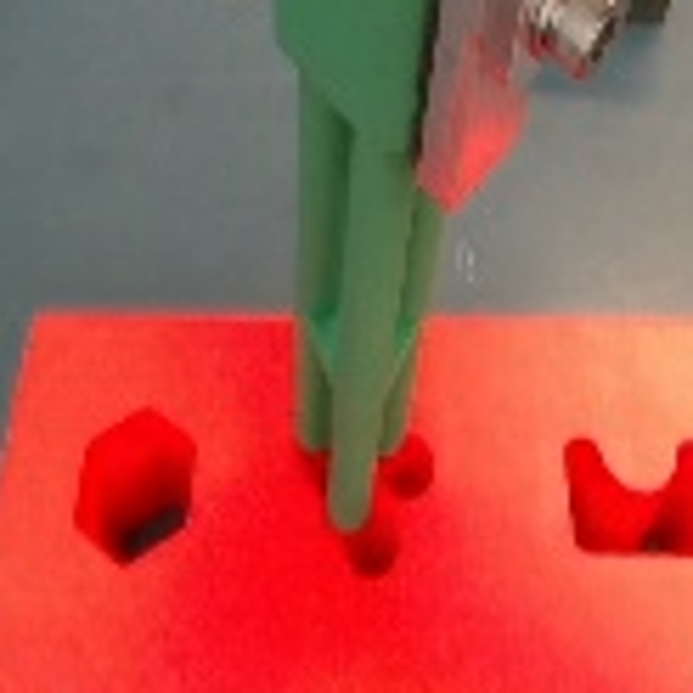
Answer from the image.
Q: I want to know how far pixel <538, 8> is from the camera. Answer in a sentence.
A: The estimated depth of pixel <538, 8> from the camera is 11 centimeters.
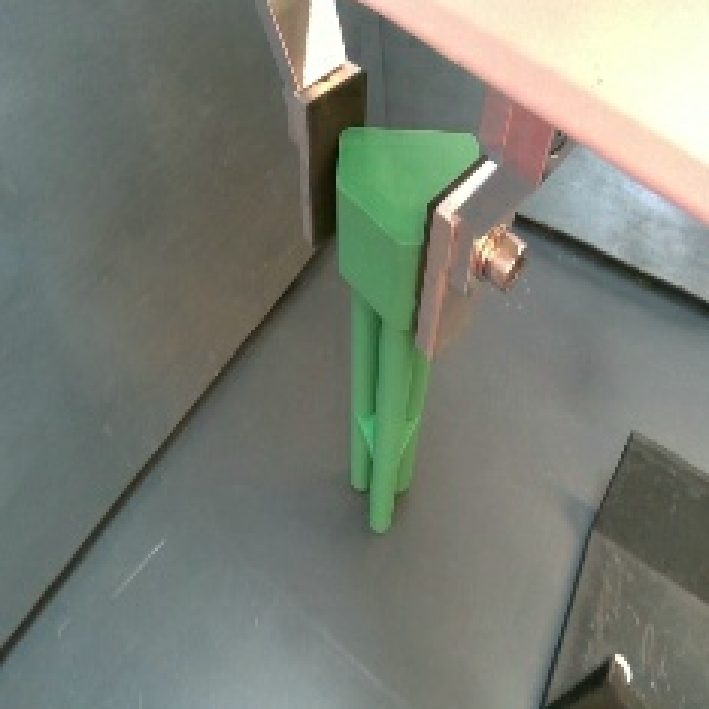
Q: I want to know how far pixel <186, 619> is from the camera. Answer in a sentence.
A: The estimated depth of pixel <186, 619> from the camera is 22 centimeters.
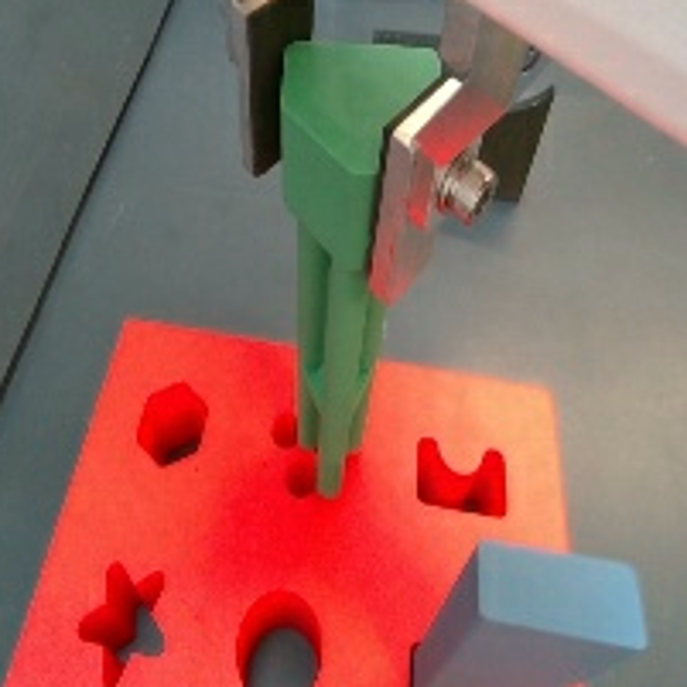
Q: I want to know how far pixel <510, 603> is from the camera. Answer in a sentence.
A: The estimated depth of pixel <510, 603> from the camera is 14 centimeters.
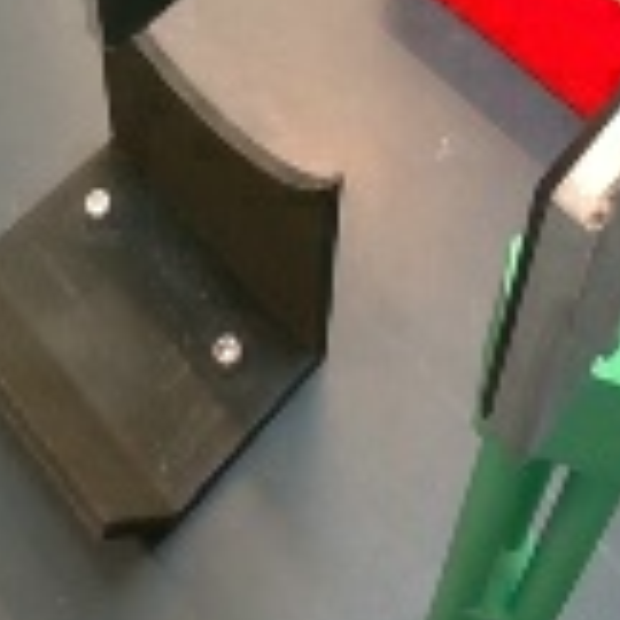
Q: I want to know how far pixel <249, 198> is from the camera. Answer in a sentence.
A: The estimated depth of pixel <249, 198> from the camera is 32 centimeters.
